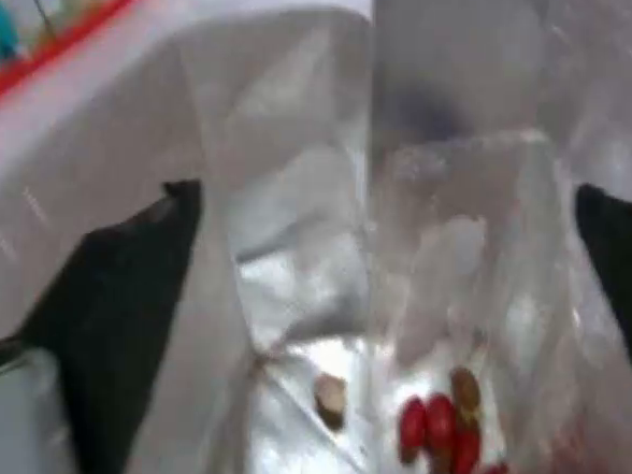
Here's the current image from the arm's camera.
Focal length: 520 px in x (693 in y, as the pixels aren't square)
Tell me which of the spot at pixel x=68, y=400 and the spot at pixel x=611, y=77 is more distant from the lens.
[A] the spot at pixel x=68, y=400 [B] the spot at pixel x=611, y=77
[B]
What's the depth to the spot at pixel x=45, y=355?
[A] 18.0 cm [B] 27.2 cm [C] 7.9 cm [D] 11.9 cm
[C]
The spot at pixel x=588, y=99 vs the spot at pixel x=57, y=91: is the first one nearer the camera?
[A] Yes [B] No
[B]
